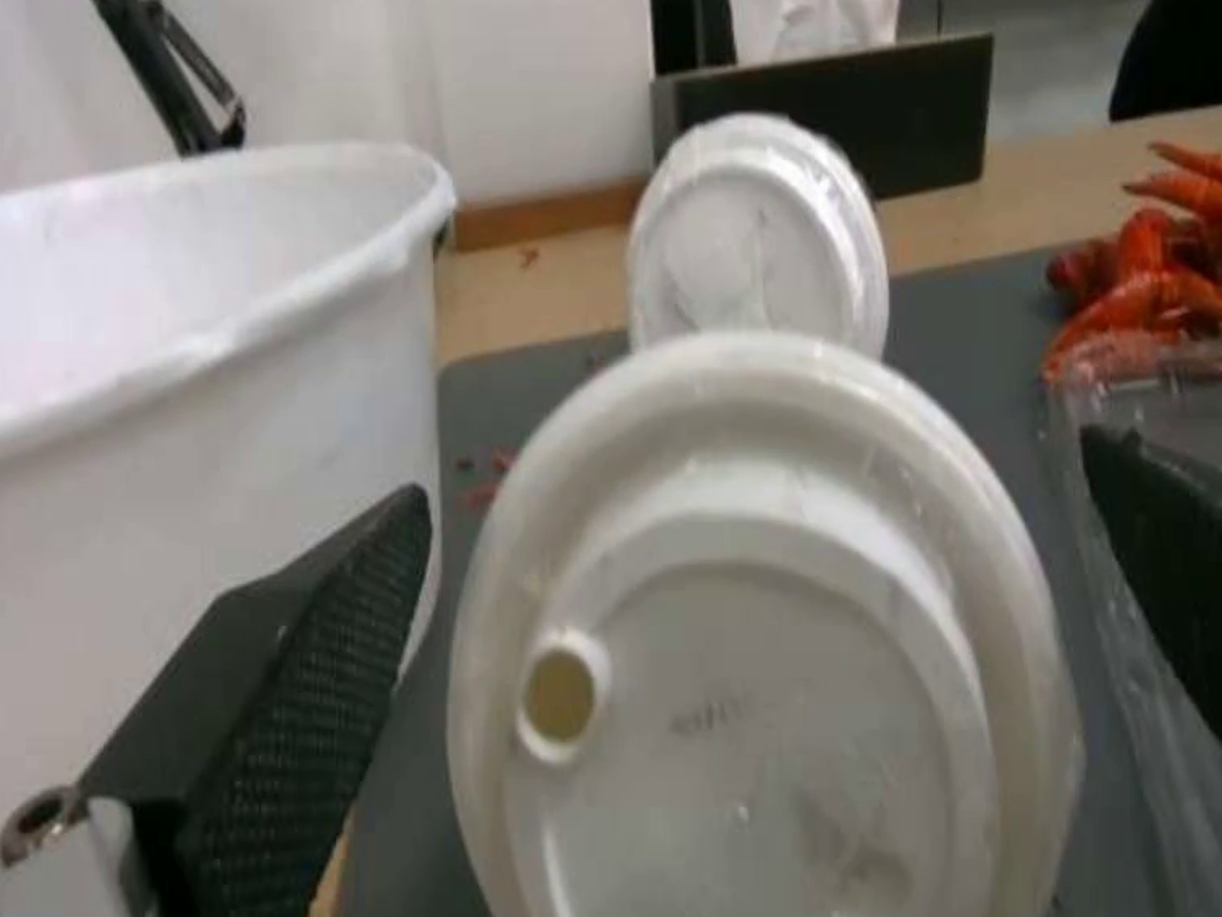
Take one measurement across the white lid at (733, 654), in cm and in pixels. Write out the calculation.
Physical size ≈ 8.4 cm
Endpoints: (452, 674), (1056, 633)
Apparent size = √((1056 - 452)² + (674 - 633)²) = 605 px
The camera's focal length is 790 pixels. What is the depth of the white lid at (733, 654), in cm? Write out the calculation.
Depth = focal length × physical size / apparent size = 790 × 8.4 / 605 = 11.0 cm
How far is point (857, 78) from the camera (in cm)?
52.1
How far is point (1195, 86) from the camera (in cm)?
169.1
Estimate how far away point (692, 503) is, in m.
0.098
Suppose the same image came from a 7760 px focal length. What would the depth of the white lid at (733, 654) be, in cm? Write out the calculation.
Depth = focal length × physical size / apparent size = 7760 × 8.4 / 605 = 107.7 cm
